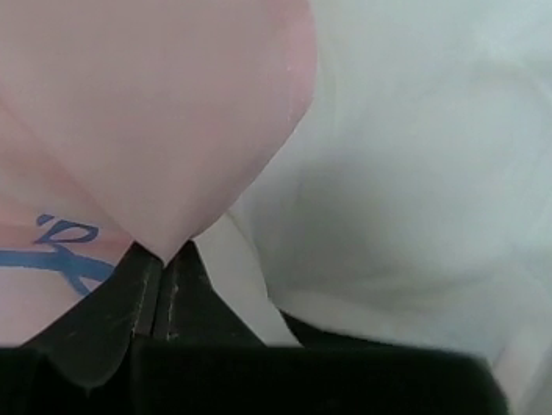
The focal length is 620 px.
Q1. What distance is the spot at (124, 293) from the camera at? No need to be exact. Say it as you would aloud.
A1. Ten centimetres

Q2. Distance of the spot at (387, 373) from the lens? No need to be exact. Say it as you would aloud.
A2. Three centimetres

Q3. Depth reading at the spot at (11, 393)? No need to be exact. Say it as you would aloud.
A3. Three centimetres

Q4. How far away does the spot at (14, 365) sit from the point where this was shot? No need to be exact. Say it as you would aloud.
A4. Four centimetres

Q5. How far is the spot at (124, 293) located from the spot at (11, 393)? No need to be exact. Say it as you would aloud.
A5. Seven centimetres

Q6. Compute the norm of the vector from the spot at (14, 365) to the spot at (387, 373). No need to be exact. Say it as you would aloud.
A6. Two centimetres

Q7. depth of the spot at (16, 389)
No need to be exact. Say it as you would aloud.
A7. Four centimetres

